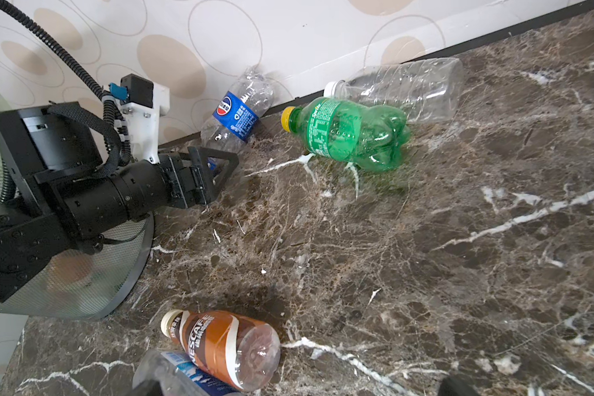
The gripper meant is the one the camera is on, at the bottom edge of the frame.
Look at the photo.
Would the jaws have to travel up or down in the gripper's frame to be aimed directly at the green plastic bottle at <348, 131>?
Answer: up
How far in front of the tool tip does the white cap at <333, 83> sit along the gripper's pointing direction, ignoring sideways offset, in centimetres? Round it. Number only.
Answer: 34
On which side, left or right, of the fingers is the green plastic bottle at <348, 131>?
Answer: right
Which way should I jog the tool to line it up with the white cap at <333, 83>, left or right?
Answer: right
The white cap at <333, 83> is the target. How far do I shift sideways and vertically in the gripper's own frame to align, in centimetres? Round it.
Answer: 5 to the right, 8 up
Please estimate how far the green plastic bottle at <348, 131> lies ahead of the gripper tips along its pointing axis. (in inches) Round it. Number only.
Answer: 10
